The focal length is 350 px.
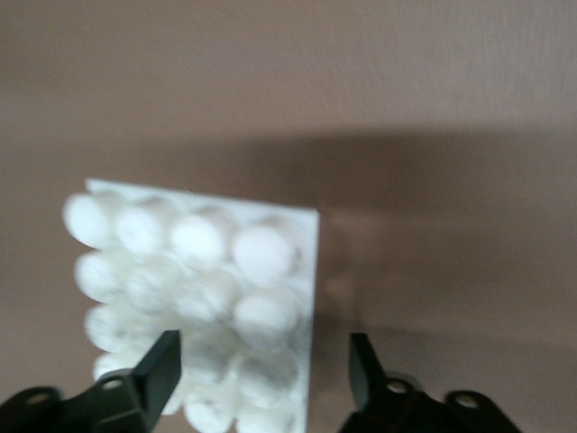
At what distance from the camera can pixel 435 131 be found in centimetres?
12.4

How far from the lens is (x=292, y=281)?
140 millimetres

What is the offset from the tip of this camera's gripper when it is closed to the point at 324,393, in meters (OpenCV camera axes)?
(0.028, 0.029, 0.011)

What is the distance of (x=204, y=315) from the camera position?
0.459 feet

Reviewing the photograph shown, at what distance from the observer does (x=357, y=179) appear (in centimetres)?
14.0

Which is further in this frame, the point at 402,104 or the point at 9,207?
the point at 9,207

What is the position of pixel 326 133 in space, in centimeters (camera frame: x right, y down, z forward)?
(1.4, -3.3, 13.9)

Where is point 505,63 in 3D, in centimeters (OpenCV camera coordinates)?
(6.9, -4.9, 11.1)

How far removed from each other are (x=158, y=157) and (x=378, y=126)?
108 millimetres

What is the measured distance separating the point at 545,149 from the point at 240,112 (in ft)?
0.38

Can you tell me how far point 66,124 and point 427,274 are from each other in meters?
0.20

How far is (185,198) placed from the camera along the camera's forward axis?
0.16 meters

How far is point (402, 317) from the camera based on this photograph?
0.485 feet

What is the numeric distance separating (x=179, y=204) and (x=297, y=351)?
82 millimetres

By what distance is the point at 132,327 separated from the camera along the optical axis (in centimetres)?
15.6

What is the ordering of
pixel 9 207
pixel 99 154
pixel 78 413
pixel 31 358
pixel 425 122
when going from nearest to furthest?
1. pixel 78 413
2. pixel 425 122
3. pixel 99 154
4. pixel 9 207
5. pixel 31 358

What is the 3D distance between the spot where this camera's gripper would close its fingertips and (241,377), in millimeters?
25

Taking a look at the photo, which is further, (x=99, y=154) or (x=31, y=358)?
(x=31, y=358)

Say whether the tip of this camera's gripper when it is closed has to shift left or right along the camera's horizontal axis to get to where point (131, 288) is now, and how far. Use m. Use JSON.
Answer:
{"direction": "left", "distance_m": 0.057}

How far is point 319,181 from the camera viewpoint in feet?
0.48

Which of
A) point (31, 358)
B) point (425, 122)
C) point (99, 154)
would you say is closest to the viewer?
point (425, 122)

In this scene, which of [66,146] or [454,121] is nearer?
[454,121]

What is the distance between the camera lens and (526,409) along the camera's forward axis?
0.14m

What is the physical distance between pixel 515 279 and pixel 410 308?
0.132 ft

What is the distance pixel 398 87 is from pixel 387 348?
0.11m

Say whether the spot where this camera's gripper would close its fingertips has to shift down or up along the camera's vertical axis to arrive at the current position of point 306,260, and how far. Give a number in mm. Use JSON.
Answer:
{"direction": "up", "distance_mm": 43}

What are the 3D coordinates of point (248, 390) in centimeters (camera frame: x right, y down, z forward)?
(-1.7, 7.0, 14.1)
